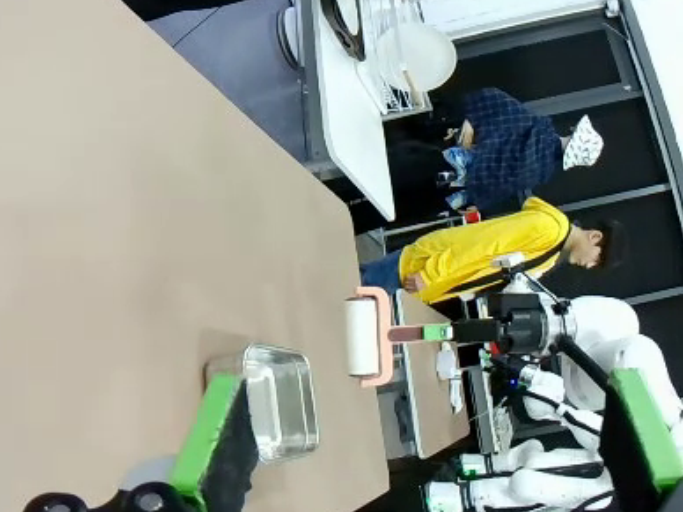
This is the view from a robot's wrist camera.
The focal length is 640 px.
Estimate depth: point x=655, y=250.

Roughly 460 cm from the viewpoint.

How far into the scene is point x=418, y=465, counting from the camera?

Looks like 214 cm.

how far between point x=190, y=37 and point x=418, y=465

I'd say 192 cm.

Which of point x=426, y=164 and point x=412, y=298 is at the greater distance from the camera?

It's point x=426, y=164.

Point x=597, y=48 nearer to the lens than point x=190, y=37? Answer yes or no.

no

Using depth, how far is point x=412, y=298 from point x=426, y=164?

Straight line: 107 cm.

